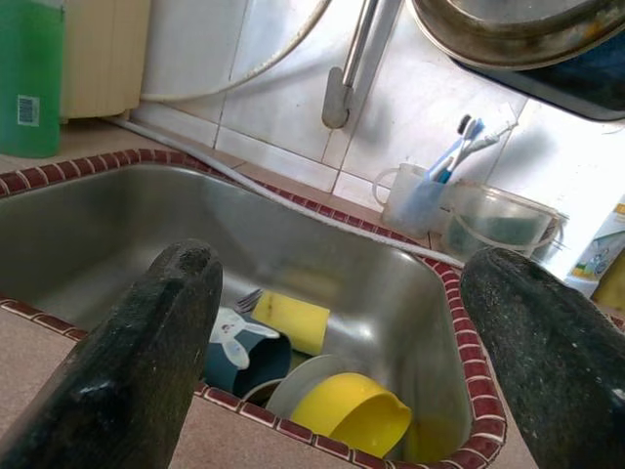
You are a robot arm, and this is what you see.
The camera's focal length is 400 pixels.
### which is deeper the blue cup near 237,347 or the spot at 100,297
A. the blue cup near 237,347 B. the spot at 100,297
B

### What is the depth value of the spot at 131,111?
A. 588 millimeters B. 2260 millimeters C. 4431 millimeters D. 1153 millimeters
A

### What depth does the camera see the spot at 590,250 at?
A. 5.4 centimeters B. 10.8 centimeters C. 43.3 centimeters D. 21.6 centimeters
C

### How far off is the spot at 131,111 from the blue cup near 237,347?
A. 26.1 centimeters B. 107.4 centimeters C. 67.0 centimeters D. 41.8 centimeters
D

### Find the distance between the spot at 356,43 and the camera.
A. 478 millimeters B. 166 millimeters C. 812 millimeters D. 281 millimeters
A

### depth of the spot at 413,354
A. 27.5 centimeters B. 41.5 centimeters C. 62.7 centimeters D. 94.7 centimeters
B

